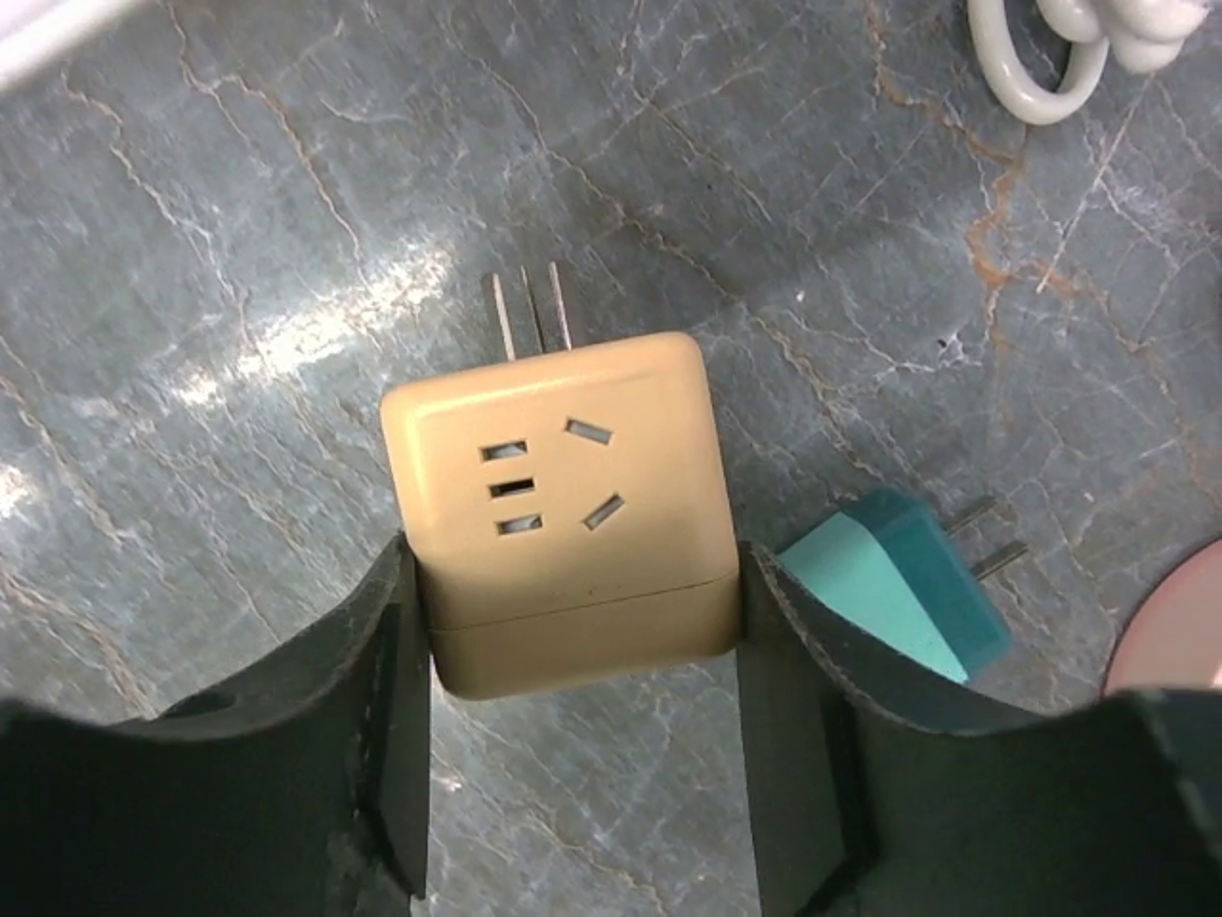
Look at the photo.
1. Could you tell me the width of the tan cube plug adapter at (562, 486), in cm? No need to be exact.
Around 5 cm across.
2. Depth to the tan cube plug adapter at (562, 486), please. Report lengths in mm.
Roughly 125 mm.
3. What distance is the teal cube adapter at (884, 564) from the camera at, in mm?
Approximately 157 mm.
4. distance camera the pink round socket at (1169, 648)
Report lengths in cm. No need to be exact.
It's about 18 cm away.
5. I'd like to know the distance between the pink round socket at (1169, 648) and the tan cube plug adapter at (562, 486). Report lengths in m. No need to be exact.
Looks like 0.16 m.
